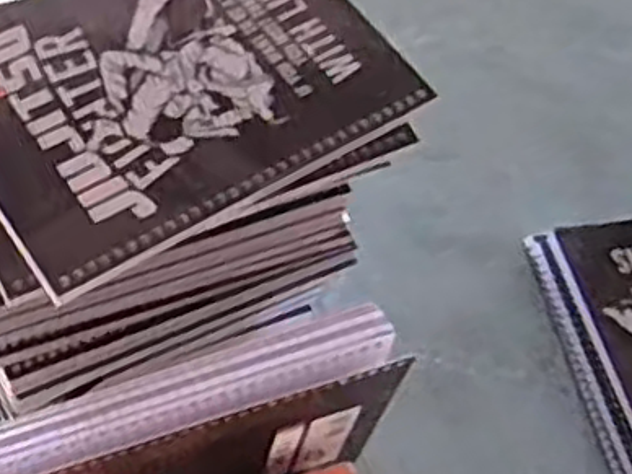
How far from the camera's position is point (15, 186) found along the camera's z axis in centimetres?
40.3

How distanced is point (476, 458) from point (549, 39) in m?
0.352

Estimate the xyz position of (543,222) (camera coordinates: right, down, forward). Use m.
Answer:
(0.146, -0.006, 0.693)

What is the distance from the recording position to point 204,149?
431mm

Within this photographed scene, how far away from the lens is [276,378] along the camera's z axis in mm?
398

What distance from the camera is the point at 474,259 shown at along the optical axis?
0.674m

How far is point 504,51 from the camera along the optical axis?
0.779m

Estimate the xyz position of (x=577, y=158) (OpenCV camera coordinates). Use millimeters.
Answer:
(177, -51, 741)

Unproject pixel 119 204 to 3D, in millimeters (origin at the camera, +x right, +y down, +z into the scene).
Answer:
(-83, -14, 408)

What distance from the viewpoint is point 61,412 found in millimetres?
368

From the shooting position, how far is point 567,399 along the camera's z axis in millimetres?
619

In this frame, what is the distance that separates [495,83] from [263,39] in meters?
0.328

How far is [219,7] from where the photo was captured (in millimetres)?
474

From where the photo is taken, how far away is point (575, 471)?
0.596 meters
